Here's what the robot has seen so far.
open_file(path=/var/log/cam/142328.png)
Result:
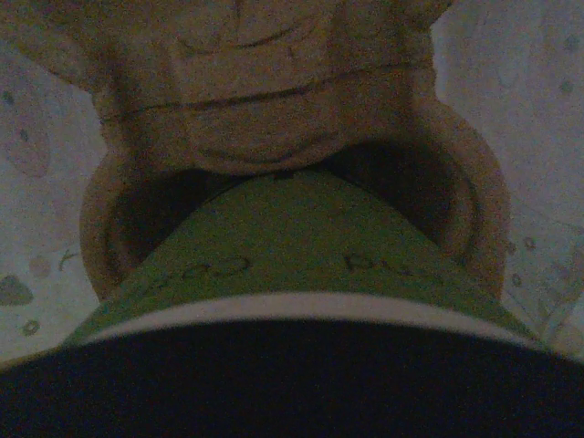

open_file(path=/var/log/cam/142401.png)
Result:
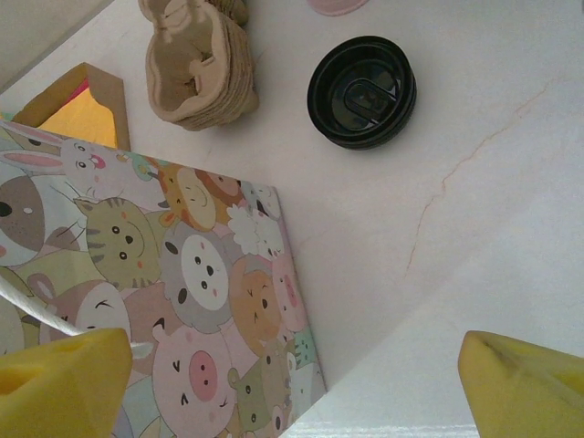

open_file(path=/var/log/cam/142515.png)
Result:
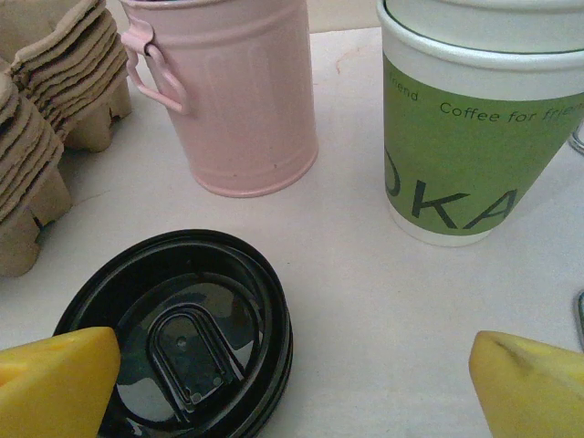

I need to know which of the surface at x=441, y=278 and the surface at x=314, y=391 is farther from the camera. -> The surface at x=441, y=278.
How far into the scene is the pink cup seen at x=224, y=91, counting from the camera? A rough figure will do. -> 17 centimeters.
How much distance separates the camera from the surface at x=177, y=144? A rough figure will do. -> 27 centimeters.
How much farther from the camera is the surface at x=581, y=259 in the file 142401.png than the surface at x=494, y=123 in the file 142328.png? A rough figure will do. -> 14 centimeters.
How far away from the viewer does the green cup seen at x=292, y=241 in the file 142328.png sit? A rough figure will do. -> 6 centimeters.
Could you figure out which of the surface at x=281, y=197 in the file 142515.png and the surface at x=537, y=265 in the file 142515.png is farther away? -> The surface at x=281, y=197 in the file 142515.png.
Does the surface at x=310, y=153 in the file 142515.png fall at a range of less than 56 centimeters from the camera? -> Yes.
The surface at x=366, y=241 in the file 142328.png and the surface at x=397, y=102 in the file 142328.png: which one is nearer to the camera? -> The surface at x=366, y=241 in the file 142328.png.
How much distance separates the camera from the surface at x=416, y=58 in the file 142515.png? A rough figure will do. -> 12 centimeters.
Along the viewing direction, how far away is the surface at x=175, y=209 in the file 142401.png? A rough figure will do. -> 23 centimeters.
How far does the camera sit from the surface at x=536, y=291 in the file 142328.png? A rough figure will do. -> 13 centimeters.
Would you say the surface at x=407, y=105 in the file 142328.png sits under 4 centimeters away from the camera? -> No.
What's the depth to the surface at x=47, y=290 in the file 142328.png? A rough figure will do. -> 14 centimeters.
